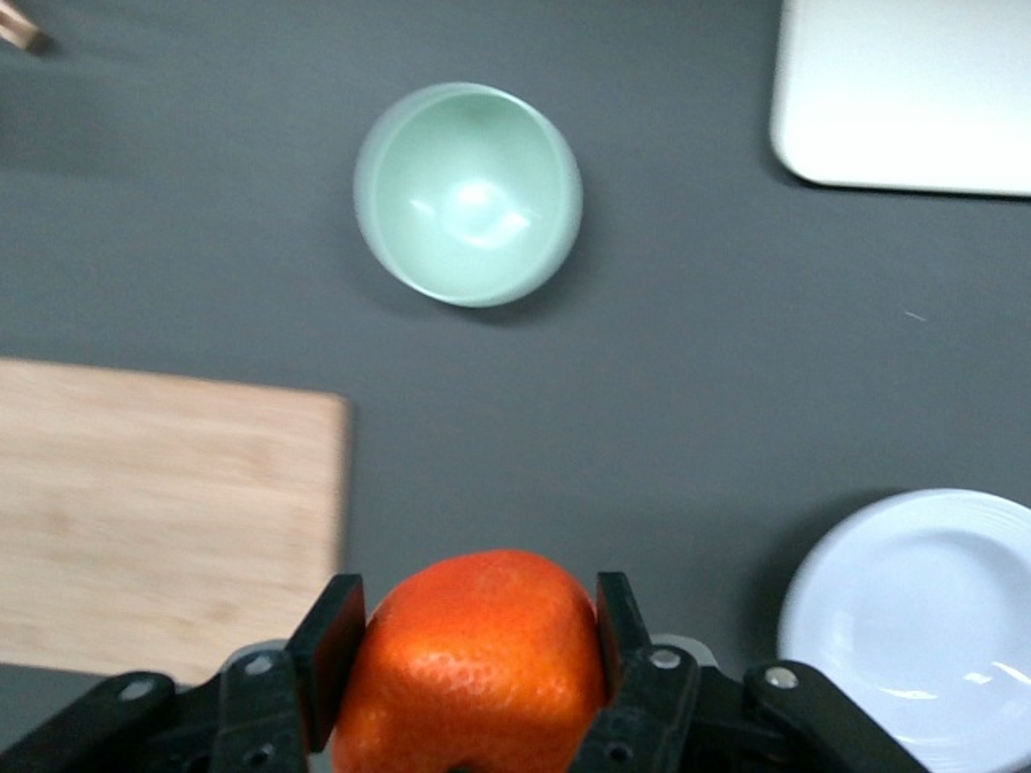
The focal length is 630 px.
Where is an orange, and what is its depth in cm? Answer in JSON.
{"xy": [477, 677], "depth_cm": 12.6}
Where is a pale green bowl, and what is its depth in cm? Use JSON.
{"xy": [467, 177], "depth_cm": 43.1}
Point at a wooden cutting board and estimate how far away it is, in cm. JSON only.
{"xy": [173, 506], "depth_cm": 46.7}
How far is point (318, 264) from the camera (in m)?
0.456
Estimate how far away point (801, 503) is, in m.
0.464
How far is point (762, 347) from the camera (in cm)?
45.1
